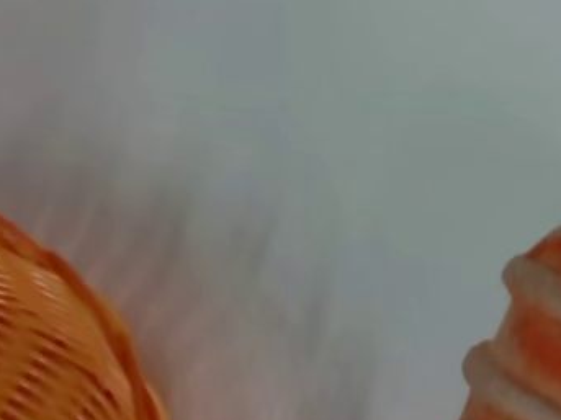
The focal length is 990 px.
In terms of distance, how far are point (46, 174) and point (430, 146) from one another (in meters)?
0.13

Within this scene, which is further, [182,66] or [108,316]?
[182,66]

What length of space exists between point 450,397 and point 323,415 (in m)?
0.04

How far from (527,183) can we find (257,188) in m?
0.08

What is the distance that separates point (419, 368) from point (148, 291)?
9.0 centimetres

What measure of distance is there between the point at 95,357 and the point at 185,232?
1.82 inches

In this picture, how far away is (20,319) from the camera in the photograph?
0.31m

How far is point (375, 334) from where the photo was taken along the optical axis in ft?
0.93

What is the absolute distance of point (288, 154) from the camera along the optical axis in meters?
0.30

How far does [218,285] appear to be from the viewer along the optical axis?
1.001 ft

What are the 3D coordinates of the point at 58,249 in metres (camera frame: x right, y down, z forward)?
(-0.071, 0.012, 0.330)

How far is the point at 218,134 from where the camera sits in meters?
0.32

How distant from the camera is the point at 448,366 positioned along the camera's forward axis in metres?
0.27

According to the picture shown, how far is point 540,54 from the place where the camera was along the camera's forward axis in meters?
0.28

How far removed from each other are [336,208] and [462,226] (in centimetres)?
3.9

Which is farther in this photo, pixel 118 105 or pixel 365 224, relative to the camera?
pixel 118 105

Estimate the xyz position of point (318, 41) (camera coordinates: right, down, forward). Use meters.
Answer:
(0.012, -0.053, 0.309)

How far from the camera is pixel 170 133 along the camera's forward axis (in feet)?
1.06

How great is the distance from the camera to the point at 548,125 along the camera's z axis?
27.5cm

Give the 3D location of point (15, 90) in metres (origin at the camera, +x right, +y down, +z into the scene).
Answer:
(-0.090, -0.041, 0.350)

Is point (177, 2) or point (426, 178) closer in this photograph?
point (426, 178)
